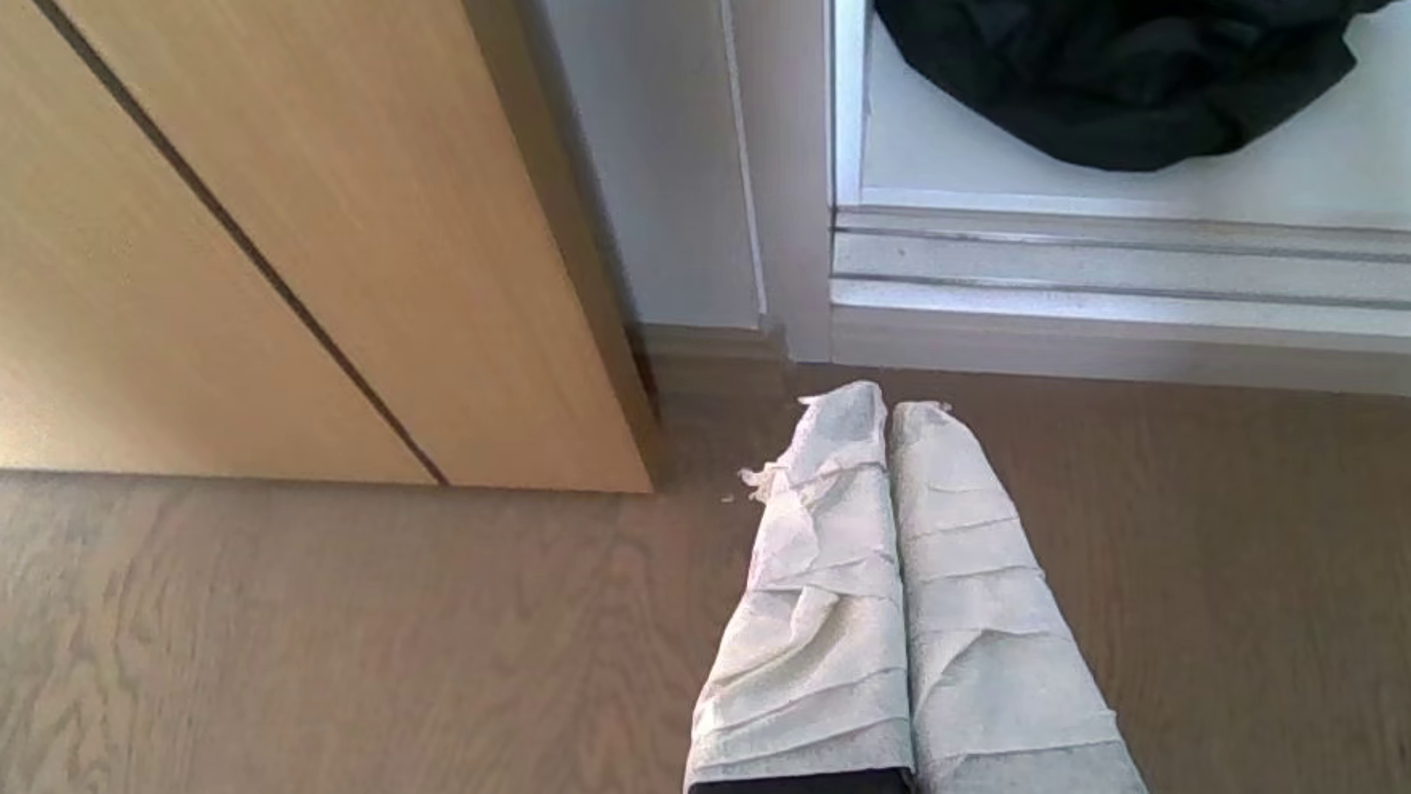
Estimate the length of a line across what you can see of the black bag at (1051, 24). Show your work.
Real size ≈ 34.7 cm
Edge pixels: (885, 24), (1346, 24)
Apparent size = 1346 − 885 = 461 px
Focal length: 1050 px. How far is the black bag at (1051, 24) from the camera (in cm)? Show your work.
Distance = focal length × real size ÷ apparent size = 1050 × 34.7 ÷ 461 = 79.0 cm
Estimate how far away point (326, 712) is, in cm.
72.1
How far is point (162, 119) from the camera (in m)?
0.419
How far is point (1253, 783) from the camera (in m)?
0.683
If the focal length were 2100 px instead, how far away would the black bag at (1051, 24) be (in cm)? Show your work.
Distance = focal length × real size ÷ apparent size = 2100 × 34.7 ÷ 461 = 158.1 cm
